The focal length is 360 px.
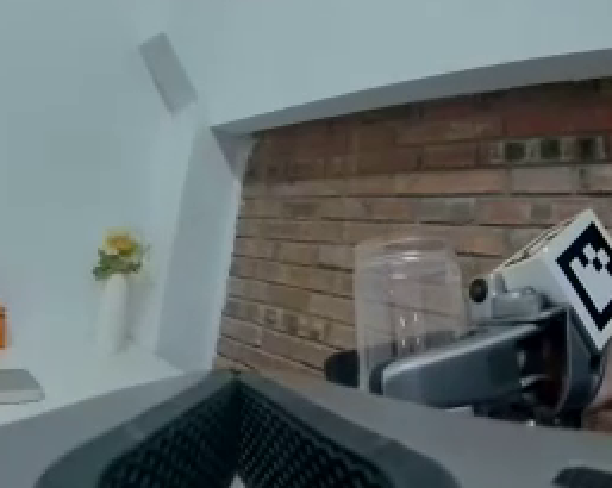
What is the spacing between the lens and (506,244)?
661 mm

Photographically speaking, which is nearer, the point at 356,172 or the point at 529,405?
the point at 529,405

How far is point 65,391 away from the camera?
0.535m

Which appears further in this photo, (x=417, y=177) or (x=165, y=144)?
(x=165, y=144)

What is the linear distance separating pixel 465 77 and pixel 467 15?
124 millimetres

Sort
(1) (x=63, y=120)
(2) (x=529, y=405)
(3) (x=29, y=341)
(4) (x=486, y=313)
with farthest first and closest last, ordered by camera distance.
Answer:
(1) (x=63, y=120), (3) (x=29, y=341), (4) (x=486, y=313), (2) (x=529, y=405)

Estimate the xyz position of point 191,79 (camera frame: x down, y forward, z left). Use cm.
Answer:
(-46.9, 91.7, 31.5)

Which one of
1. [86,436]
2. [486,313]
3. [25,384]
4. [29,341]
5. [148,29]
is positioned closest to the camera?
[86,436]

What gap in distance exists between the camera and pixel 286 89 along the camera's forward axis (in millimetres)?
825

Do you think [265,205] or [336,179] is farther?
[265,205]

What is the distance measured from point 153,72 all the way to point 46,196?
0.498 meters

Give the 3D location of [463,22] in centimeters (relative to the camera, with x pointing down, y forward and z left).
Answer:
(-40.9, 60.2, -31.5)

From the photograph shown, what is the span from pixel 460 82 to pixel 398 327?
61.7 centimetres

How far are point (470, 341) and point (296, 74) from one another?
789 millimetres

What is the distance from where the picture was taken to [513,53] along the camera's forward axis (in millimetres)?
550

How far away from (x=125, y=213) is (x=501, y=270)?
93.9cm

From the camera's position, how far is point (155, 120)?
978 millimetres

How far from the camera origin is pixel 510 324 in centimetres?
19.5

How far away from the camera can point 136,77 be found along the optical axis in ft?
2.999

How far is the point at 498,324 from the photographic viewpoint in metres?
0.220

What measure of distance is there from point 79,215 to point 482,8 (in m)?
1.034

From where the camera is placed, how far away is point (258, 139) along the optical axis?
1076 mm

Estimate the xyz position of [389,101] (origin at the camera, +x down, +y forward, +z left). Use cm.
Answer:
(-30.5, 74.8, -18.8)
